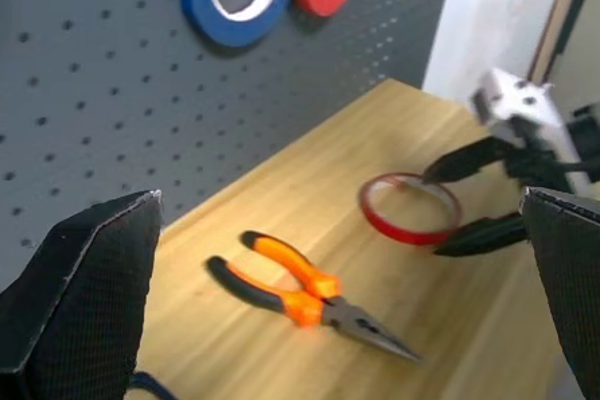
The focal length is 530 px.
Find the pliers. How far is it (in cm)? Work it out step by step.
Location: (316, 305)
Endpoints: (306, 325), (328, 275)
Size in pixels = sqrt((328 - 306)^2 + (325 - 275)^2) = 55 px
True size ≈ 4.0 cm
Distance = focal length * true size / size in pixels = 530 * 4.0 / 55 = 38.5 cm
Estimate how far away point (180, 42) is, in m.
0.347
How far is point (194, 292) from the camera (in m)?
0.381
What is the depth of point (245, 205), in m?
0.460
